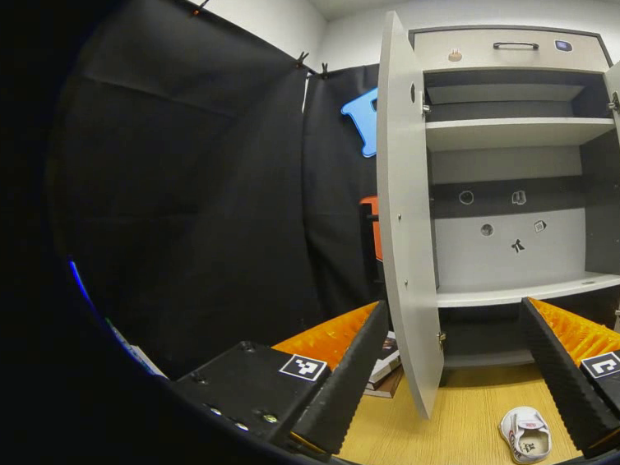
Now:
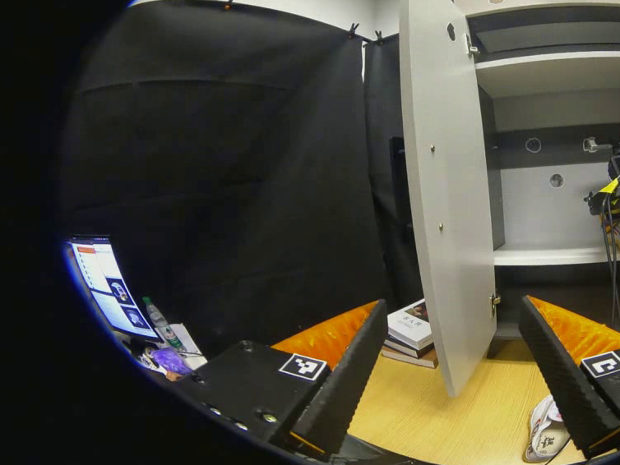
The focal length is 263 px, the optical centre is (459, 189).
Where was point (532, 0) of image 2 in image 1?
[488, 61]
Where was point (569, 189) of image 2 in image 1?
[498, 237]
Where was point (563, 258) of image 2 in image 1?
[496, 299]
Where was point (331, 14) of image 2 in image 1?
[284, 37]
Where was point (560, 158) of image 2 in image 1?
[490, 210]
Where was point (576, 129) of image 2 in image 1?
[507, 183]
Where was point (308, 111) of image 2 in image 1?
[249, 143]
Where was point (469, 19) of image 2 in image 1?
[426, 74]
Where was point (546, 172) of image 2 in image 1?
[477, 222]
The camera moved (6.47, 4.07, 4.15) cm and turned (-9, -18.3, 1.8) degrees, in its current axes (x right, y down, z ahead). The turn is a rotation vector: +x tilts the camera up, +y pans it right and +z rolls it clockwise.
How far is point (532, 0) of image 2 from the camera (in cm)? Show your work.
Same point in image 1: (488, 61)
Lens distortion: too large to triangulate
Estimated depth: about 44.5 cm
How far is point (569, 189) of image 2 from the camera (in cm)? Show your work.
Same point in image 1: (498, 237)
Lens distortion: too large to triangulate
Estimated depth: about 73.7 cm
